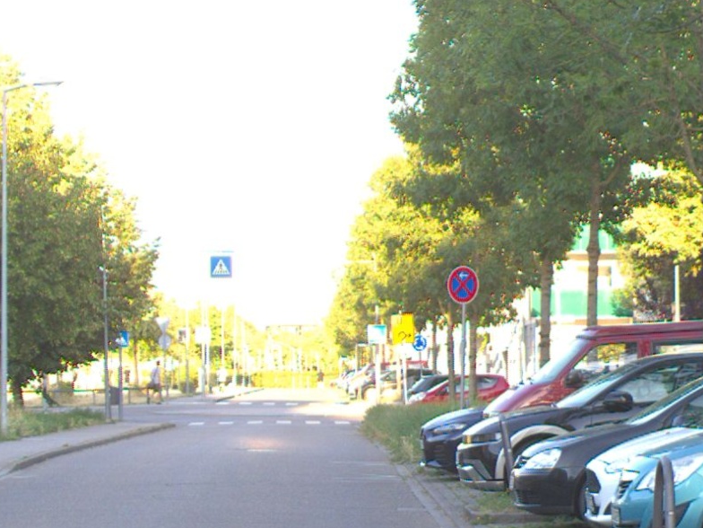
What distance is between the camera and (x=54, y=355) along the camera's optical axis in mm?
78958

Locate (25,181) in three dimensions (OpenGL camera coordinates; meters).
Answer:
(-8.13, 2.03, -77.10)

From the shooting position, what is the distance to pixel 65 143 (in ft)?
258

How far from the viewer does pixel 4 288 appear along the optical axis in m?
76.4

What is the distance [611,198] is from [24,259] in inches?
1383

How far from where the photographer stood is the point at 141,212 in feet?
256

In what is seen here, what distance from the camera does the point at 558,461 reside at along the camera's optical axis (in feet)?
92.3

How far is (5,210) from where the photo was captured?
7771 cm

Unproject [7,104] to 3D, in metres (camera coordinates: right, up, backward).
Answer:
(-8.77, 4.04, -78.79)

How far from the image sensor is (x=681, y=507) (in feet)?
74.1

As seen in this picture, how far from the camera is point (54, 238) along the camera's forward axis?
255 feet

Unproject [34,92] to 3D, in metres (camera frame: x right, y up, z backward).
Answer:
(-8.02, 4.30, -78.20)

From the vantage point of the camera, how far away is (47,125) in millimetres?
77776
